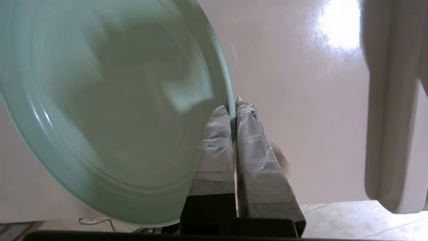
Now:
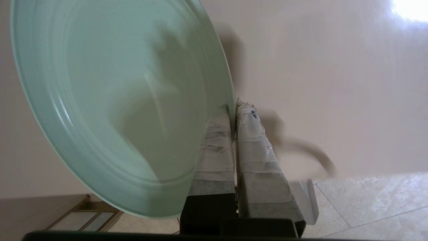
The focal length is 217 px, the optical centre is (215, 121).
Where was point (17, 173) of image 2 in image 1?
out of view
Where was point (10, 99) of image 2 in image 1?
out of view
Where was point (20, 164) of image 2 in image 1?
out of view
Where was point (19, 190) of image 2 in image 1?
out of view
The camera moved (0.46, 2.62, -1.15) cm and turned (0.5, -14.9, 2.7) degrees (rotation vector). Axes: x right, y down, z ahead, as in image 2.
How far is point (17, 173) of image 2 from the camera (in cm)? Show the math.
Same point in image 1: out of view, so can't triangulate
Depth by eye ≈ 37.9 cm
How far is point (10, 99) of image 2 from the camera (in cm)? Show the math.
Same point in image 1: out of view, so can't triangulate
Depth by eye ≈ 30.4 cm
